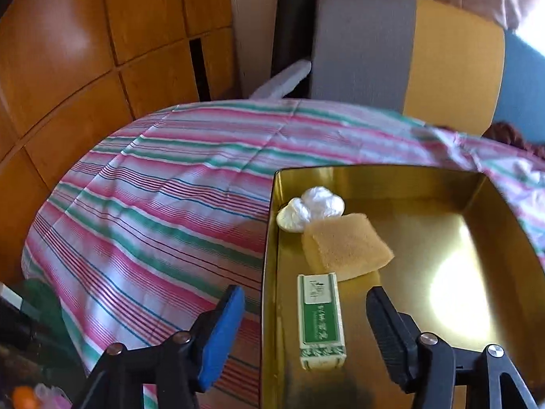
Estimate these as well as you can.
Q1. If the striped cloth at column 146, row 230 gets towed away from the middle of the image, which side goes last, right or left?
A1. right

Q2. If something struck the gold tray at column 465, row 272 on its right as seen in the photo, would the gold tray at column 465, row 272 move toward the middle or the edge of the frame?
A2. the middle

